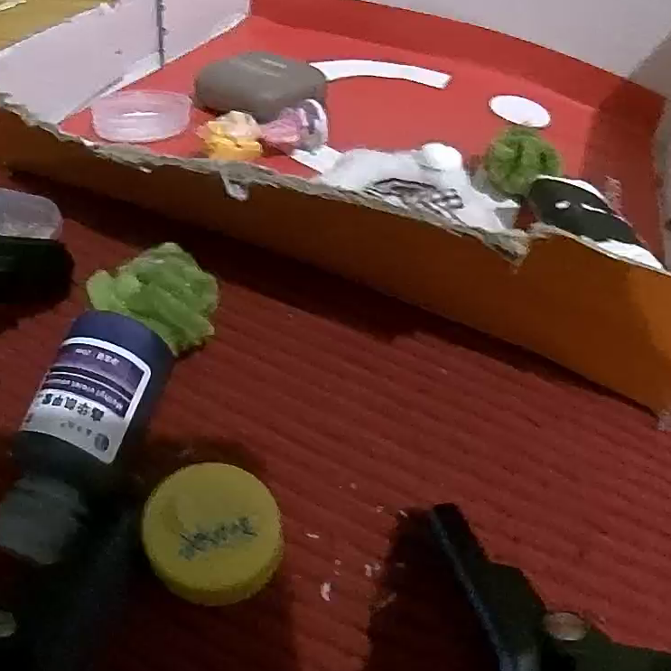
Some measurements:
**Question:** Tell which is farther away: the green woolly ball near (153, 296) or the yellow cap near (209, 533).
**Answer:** green woolly ball

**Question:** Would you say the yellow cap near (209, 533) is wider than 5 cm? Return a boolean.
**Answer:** False

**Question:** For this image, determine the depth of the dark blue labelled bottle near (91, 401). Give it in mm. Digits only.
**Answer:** 111

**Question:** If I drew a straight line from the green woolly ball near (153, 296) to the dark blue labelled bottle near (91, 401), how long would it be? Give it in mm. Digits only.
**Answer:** 31

